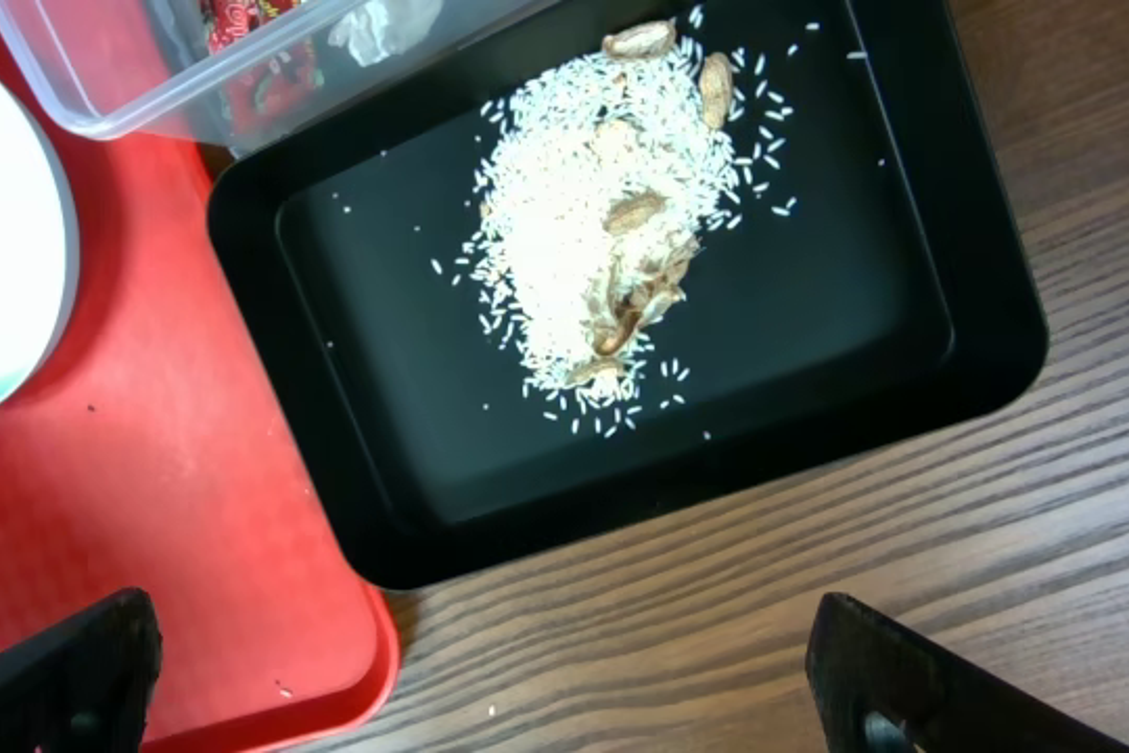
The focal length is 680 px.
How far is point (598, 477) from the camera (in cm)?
29.7
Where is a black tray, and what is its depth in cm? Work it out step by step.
Position in the image: (858, 327)
Edge pixels: (265, 366), (986, 141)
Apparent size = √((986 - 265)² + (366 - 141)²) = 755 px
True size ≈ 27.1 cm
Distance from the camera = focal length × true size / apparent size = 680 × 27.1 / 755 = 24.4 cm
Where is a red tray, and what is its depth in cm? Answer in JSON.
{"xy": [124, 482], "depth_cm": 33.9}
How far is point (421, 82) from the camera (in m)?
0.255
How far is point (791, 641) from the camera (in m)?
0.294
